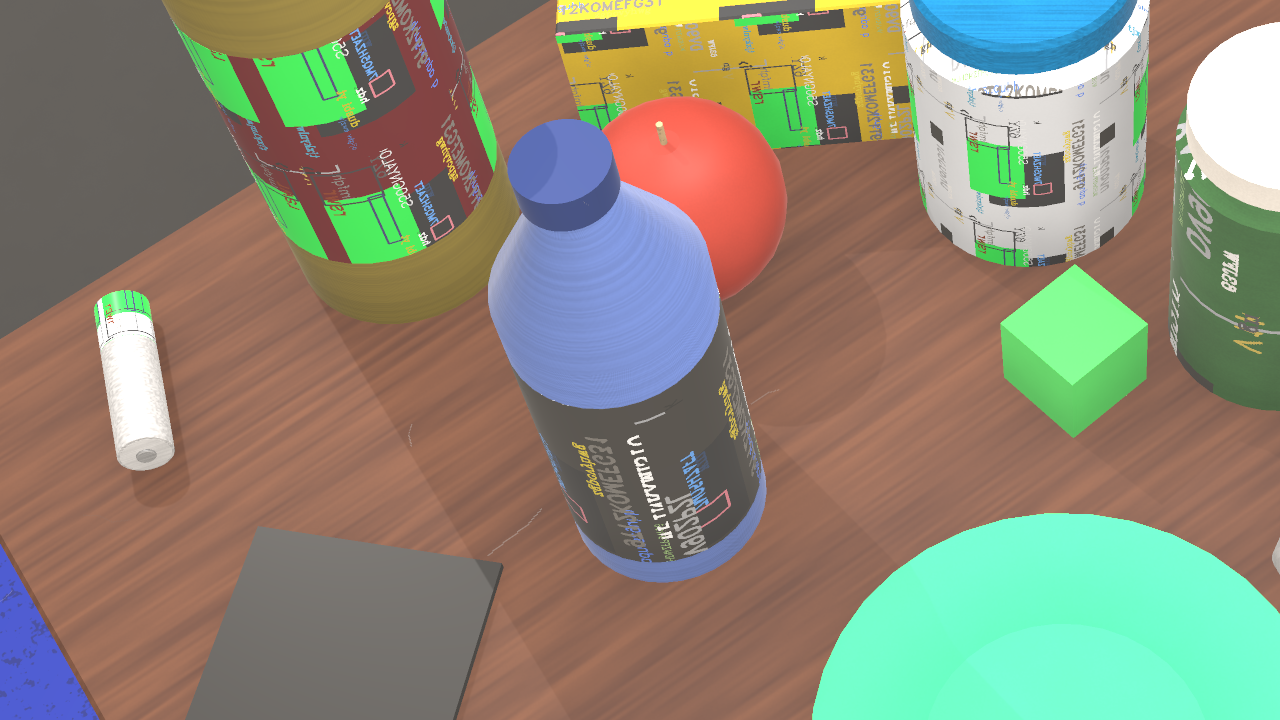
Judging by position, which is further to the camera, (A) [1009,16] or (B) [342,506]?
(B) [342,506]

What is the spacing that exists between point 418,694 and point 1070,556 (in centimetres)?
22.2

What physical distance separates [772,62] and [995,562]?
20.5 centimetres

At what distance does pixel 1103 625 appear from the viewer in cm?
72.5

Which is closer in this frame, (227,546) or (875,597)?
(875,597)

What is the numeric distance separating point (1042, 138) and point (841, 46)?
0.098 m

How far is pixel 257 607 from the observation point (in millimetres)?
785

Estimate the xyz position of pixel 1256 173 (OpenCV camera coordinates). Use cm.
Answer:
(18.2, -5.5, 66.1)

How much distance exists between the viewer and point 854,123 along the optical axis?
0.844 metres

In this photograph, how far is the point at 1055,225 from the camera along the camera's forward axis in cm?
78.2

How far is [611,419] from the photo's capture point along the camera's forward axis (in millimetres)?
676

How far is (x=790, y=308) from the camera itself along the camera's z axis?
818 millimetres

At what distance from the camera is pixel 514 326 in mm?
661

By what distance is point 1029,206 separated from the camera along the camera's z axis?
77.3cm

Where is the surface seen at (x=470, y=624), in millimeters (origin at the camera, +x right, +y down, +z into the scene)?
(-58, 91, 767)

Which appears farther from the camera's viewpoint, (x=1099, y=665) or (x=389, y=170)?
(x=389, y=170)

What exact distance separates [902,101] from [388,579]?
25.9cm
